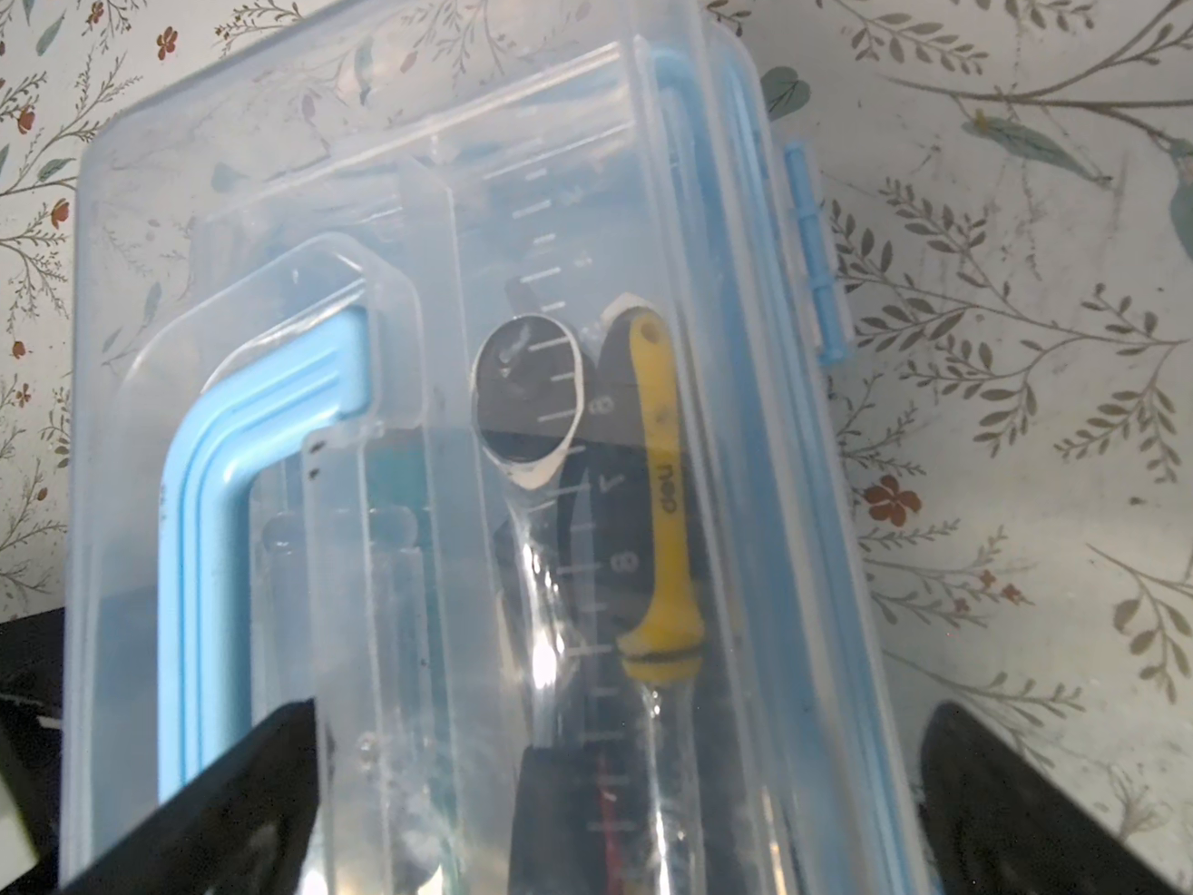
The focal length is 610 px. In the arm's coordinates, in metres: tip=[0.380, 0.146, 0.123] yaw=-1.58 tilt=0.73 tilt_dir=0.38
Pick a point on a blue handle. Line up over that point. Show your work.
Blue handle: at (300, 390)
Going straight down, the gripper lands at: (727, 624)
Gap right in the image ≈ -0.052 m
Gap up in the image ≈ 0.053 m
Image right, in the arm's axes = (cos(yaw), sin(yaw)) = (cos(-1.58), sin(-1.58)) = (-0.009, -1.000)
Image up, in the arm's axes = (-sin(yaw), cos(yaw)) = (1.000, -0.009)
Move = gap right × image right + gap up × image up = -0.052 × (-0.009, -1.000) + 0.053 × (1.000, -0.009) = (0.053, 0.052) m
Target = tip + move = (0.380, 0.146) + (0.053, 0.052) = (0.433, 0.198) m
Length of the move = √(0.053² + 0.052²) = 0.074 m
Lined up to begin with (within 0.02 m)? 0.074 ≥ 0.02, so no
